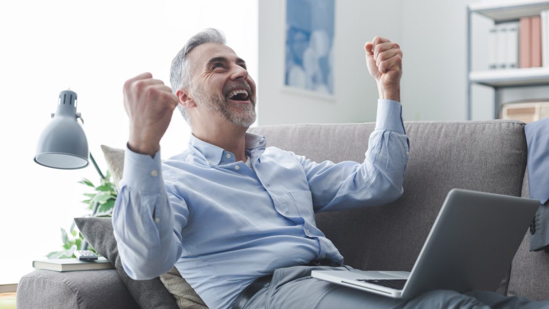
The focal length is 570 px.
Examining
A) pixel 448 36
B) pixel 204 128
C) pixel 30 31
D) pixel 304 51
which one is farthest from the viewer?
pixel 448 36

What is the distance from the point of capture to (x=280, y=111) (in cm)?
335

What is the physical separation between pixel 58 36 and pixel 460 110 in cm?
287

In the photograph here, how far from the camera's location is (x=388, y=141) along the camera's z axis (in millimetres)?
1521

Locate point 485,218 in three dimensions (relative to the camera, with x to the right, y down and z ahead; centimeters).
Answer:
(38, 12, 103)

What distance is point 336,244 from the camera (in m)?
1.66

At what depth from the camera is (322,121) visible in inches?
147

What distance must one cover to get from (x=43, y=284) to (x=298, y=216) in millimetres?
633

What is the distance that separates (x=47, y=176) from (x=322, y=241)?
1.41m

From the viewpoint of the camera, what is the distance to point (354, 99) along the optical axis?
408cm

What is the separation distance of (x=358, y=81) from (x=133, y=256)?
325 centimetres

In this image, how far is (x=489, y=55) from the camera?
3.61 meters

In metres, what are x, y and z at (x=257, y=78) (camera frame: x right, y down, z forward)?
(-0.09, -0.43, 3.16)

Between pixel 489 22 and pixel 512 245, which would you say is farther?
pixel 489 22

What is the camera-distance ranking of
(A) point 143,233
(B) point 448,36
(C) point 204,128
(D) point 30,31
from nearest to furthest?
(A) point 143,233, (C) point 204,128, (D) point 30,31, (B) point 448,36

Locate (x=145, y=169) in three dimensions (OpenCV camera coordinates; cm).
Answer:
(-23, 3, 102)

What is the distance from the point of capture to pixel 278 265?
133 cm

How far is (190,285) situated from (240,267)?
0.18m

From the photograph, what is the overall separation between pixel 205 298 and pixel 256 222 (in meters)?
0.22

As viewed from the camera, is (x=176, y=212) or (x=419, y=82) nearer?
(x=176, y=212)

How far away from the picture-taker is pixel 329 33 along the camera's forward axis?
3744 millimetres

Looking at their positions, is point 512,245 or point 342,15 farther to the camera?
point 342,15

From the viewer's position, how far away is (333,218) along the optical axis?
5.54ft
